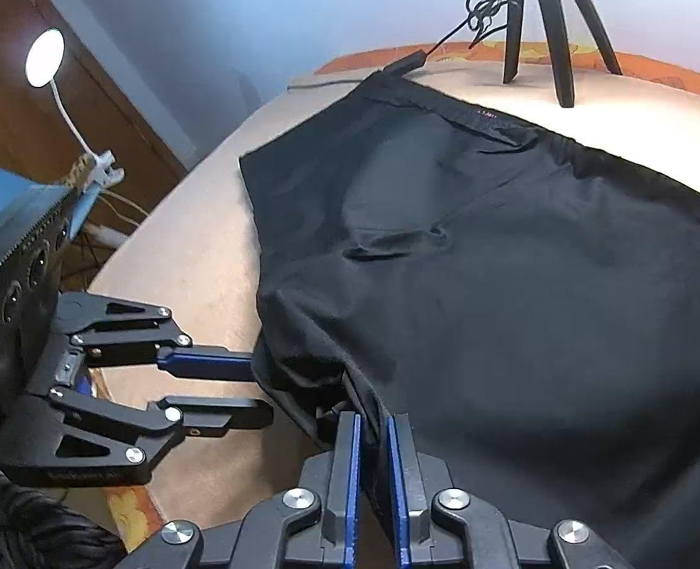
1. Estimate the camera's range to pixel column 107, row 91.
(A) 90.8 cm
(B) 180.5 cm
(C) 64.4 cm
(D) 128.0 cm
(D)
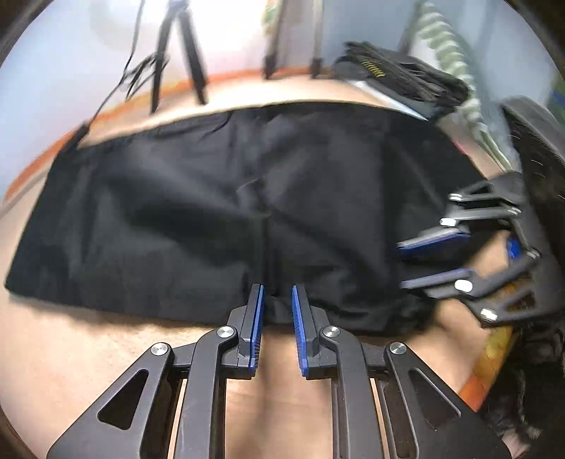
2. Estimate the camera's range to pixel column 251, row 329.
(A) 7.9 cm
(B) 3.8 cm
(A)
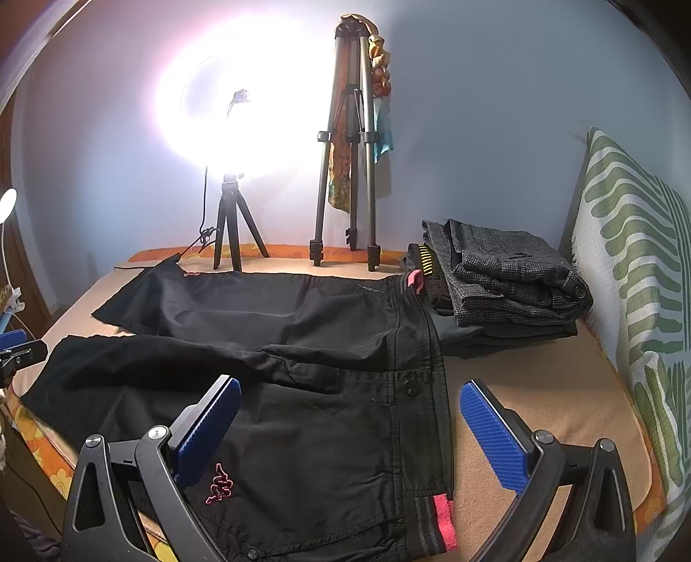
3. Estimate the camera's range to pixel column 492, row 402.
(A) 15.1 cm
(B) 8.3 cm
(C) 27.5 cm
(B)
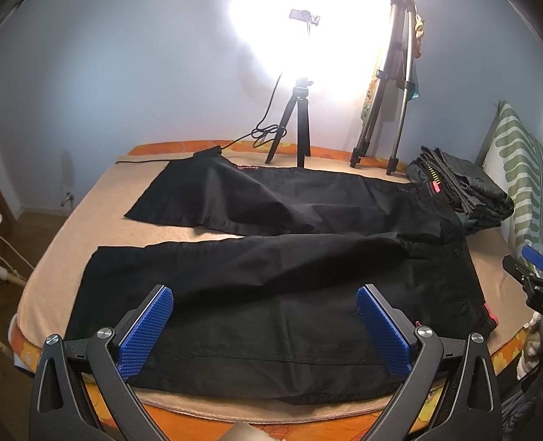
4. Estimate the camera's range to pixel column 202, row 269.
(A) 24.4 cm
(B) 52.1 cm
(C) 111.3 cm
(A)
